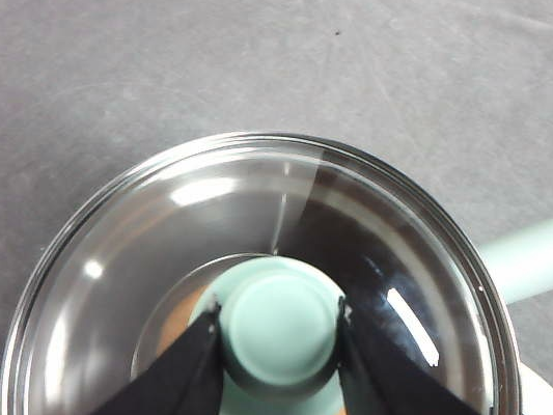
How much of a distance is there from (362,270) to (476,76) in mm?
321

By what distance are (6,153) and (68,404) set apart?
257 mm

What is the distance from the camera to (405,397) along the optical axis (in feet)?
0.255

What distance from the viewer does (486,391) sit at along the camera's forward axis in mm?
153

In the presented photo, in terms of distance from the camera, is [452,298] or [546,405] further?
[546,405]

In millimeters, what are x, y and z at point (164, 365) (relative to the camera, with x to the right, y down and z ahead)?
(-21, 30, 89)

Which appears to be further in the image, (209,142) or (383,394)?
(209,142)

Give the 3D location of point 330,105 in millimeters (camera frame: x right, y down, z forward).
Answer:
(45, -86, 393)

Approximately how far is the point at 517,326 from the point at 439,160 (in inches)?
5.34

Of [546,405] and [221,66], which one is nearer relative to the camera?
[546,405]

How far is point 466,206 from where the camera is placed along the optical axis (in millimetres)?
362

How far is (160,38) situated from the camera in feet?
1.339

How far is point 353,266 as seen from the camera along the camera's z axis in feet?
0.571

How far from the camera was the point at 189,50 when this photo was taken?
406 mm

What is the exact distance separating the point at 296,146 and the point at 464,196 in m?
0.235

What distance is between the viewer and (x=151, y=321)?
174 millimetres

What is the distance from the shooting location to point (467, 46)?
43.6 centimetres

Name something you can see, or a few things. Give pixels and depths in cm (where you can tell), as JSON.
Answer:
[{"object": "orange-brown potato", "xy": [176, 320], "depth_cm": 17.5}, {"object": "glass", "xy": [200, 224]}]
